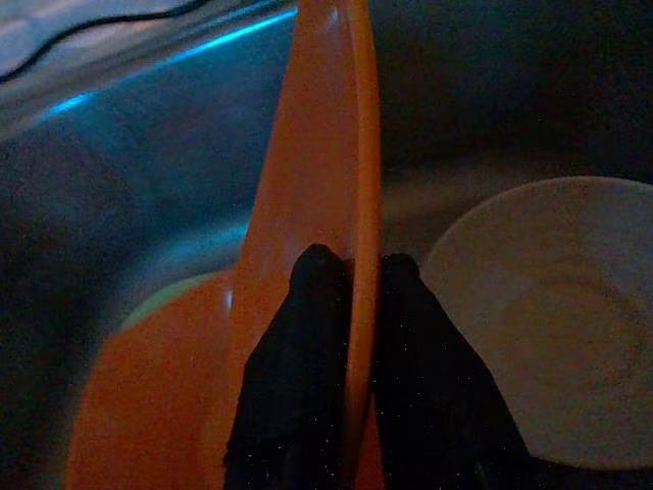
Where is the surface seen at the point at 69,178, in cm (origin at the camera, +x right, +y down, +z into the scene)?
(-19.5, -4.6, 30.5)

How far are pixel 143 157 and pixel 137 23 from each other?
11.0 centimetres

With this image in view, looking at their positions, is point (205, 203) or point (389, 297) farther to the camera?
point (205, 203)

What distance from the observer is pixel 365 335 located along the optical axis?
0.068 m

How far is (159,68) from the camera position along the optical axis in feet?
0.927

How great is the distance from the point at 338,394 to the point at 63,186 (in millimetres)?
321

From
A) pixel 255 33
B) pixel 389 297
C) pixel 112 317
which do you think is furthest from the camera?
pixel 112 317

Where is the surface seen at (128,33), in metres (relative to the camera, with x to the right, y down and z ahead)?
(-0.157, -0.162, 0.318)

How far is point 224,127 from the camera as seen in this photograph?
0.306 m

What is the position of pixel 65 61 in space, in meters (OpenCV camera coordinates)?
(-0.210, -0.142, 0.323)

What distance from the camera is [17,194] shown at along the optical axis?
28.7cm

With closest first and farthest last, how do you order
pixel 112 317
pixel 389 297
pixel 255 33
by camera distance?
pixel 389 297 < pixel 255 33 < pixel 112 317

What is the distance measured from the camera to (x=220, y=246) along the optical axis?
346mm

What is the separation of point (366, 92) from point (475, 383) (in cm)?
5.5

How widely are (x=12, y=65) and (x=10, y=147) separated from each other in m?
0.123

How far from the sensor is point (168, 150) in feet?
1.033

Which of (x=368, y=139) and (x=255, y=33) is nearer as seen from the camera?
(x=368, y=139)

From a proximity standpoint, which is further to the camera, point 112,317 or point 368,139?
point 112,317

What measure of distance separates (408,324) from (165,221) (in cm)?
31.8

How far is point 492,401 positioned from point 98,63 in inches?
13.55

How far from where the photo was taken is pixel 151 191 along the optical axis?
1.090 ft

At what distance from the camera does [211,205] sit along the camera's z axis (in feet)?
1.129

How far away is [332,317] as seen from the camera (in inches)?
2.78
